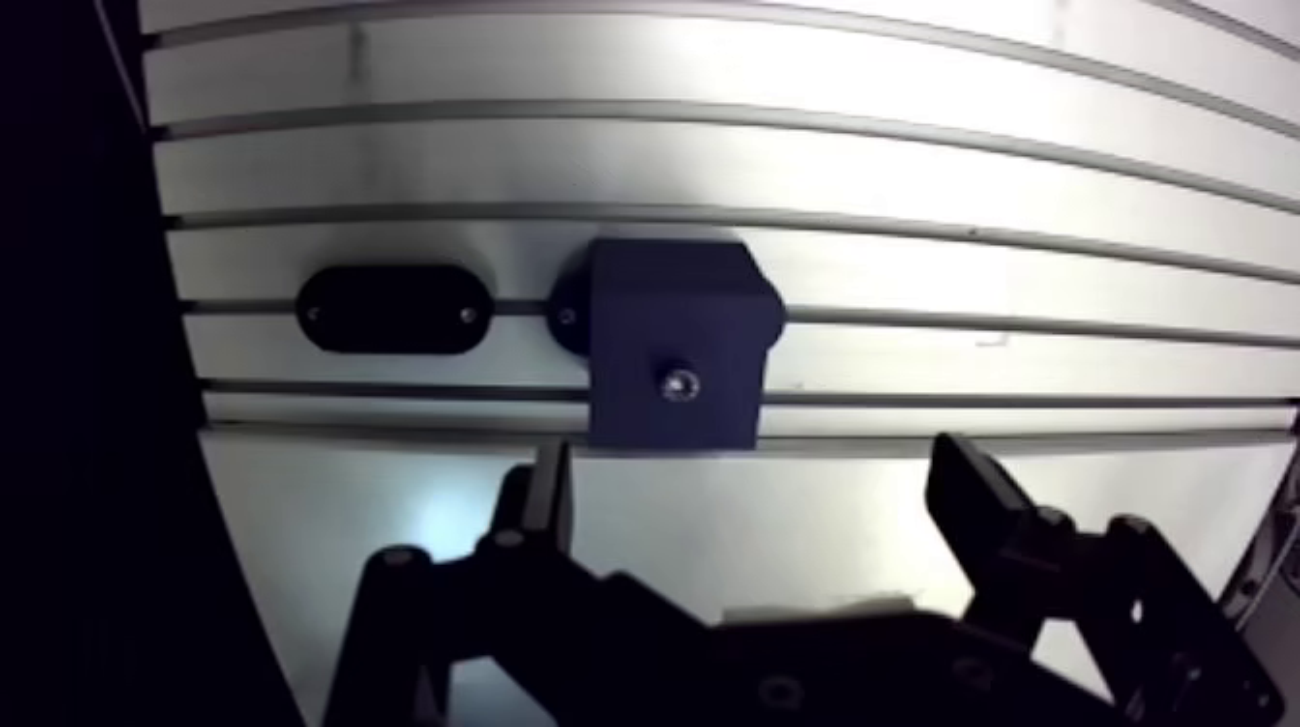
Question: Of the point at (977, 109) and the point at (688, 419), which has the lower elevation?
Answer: point at (977, 109)

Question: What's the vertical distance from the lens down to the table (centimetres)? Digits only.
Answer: 34.6

